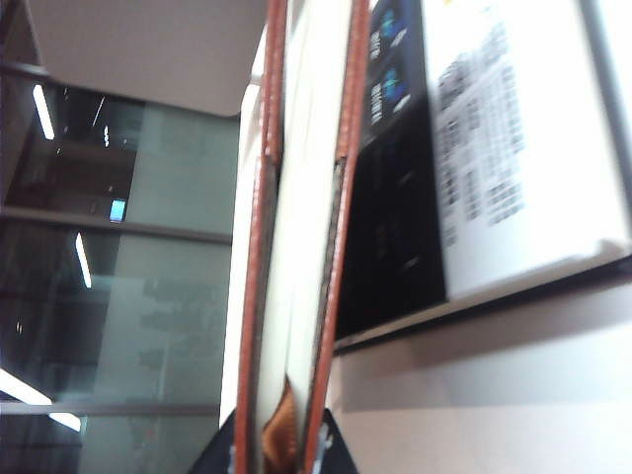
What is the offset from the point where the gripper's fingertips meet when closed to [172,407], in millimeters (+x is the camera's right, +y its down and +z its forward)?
(-841, 941, 2474)

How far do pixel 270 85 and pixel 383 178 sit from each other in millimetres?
124

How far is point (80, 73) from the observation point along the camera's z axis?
0.74m

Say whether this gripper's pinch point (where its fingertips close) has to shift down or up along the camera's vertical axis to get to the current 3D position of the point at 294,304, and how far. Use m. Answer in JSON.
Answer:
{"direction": "up", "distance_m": 0.024}

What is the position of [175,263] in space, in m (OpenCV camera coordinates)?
(-0.947, 0.178, 2.908)

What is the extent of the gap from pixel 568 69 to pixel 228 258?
9.809 feet

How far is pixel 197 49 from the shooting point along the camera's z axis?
0.70 metres

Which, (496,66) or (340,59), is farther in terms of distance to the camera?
(496,66)

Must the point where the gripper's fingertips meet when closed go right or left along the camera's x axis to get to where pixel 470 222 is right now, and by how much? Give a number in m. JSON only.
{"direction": "right", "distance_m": 0.056}

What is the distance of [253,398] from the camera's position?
0.275 ft

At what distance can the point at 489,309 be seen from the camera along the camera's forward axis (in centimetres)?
16.3

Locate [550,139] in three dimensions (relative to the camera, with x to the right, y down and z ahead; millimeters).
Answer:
(60, -25, 118)

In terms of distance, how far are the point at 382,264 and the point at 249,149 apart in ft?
2.17

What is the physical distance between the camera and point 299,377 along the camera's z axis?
0.278 feet

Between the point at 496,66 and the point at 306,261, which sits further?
the point at 496,66

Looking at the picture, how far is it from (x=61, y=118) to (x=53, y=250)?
3.172ft

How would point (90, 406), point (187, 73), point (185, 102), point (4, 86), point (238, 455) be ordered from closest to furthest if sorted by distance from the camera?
point (238, 455) → point (187, 73) → point (185, 102) → point (90, 406) → point (4, 86)

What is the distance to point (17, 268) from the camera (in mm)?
2643

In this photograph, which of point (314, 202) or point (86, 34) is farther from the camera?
point (86, 34)

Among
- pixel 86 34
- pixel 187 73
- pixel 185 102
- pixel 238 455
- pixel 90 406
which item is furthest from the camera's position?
pixel 90 406

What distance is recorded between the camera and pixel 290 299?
8.7 cm

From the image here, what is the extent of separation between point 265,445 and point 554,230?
84 mm

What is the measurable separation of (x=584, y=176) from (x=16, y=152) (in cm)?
349.9

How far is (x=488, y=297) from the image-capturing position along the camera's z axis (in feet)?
0.47

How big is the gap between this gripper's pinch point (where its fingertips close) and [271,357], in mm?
18

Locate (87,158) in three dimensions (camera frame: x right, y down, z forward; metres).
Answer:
(-1.573, -0.518, 3.032)

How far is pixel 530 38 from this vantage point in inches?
5.15
